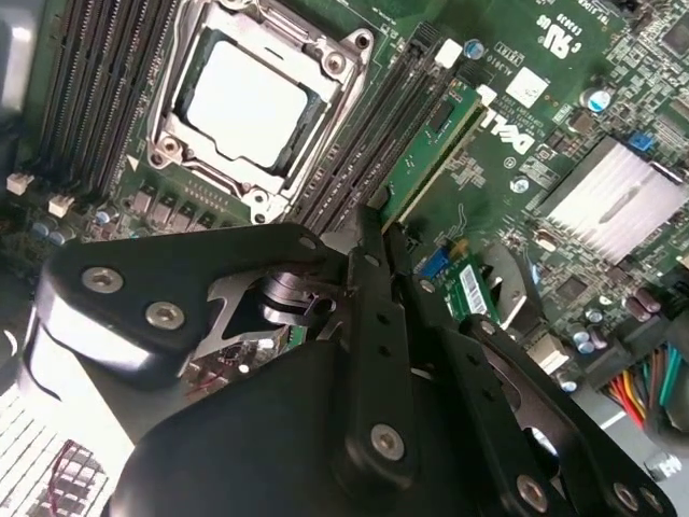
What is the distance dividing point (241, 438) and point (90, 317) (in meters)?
0.031

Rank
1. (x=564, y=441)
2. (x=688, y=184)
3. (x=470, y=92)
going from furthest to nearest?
(x=688, y=184) > (x=470, y=92) > (x=564, y=441)

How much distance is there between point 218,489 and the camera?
0.182 feet

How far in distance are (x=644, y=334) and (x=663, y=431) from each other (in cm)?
4.6

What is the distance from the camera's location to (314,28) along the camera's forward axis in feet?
0.546

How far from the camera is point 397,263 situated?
139 millimetres

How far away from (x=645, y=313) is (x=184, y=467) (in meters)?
0.229

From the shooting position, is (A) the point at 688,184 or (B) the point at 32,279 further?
(B) the point at 32,279

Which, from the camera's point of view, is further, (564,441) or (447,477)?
(564,441)

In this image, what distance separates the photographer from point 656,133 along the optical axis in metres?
0.179

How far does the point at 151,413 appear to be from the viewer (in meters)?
0.070

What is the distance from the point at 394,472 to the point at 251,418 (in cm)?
2.3

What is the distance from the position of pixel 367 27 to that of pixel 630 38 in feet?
0.333

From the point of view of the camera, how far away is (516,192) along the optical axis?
0.646 feet

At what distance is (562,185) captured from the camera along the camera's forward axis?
0.190 meters

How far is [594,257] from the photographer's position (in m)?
0.210

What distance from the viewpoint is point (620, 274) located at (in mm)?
211

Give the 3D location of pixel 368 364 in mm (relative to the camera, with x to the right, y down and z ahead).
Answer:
(5, 20, 79)

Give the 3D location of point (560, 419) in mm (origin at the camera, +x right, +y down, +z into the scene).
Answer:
(50, 38, 98)

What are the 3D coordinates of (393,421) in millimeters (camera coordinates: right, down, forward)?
(8, 27, 69)

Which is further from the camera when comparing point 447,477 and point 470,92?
point 470,92

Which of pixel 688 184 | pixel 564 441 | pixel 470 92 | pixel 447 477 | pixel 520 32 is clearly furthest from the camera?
pixel 688 184
